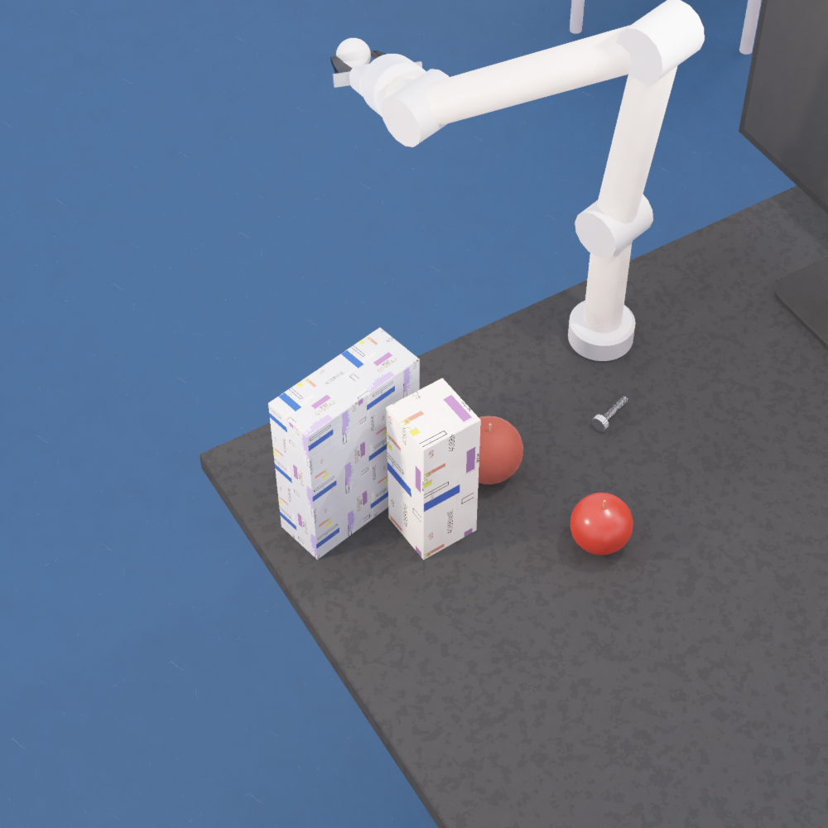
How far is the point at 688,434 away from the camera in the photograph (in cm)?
200.8

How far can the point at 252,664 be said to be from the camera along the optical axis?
9.360 ft

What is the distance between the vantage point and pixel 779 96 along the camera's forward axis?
82.86 inches

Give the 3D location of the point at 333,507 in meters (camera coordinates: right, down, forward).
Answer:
(-0.086, 0.100, 1.855)

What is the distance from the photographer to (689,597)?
1.865 metres

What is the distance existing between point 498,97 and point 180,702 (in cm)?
136.1

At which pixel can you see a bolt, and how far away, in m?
(603,420), 1.999 m

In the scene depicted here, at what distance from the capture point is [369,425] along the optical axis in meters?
1.807

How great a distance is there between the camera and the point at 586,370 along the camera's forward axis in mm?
2071

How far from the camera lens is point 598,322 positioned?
6.726 feet

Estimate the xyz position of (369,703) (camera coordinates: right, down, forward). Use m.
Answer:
(-0.045, 0.297, 1.784)

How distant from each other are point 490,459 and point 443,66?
2.079 metres

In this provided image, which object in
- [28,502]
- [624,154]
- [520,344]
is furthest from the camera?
[28,502]

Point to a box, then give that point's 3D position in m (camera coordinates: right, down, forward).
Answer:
[339,440], at (-0.077, 0.028, 1.782)

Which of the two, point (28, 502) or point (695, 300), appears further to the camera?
point (28, 502)

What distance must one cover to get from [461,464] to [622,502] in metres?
0.194

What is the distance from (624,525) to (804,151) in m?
0.557

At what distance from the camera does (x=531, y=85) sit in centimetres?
178.4

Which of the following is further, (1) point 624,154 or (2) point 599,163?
(2) point 599,163
